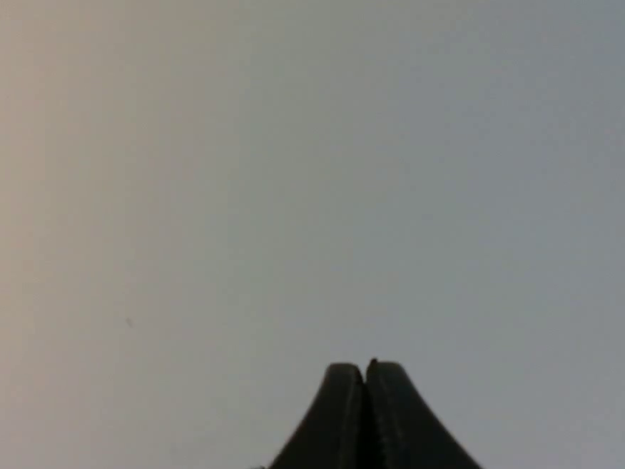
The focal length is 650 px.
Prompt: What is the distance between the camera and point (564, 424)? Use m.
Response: ~0.544 m

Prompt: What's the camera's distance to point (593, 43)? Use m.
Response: ~0.527 m

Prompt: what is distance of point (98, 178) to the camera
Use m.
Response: ~0.593 m

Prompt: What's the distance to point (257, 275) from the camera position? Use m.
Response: ~0.575 m

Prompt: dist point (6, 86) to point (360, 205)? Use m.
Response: ~0.336 m

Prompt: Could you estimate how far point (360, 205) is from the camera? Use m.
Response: ~0.559 m

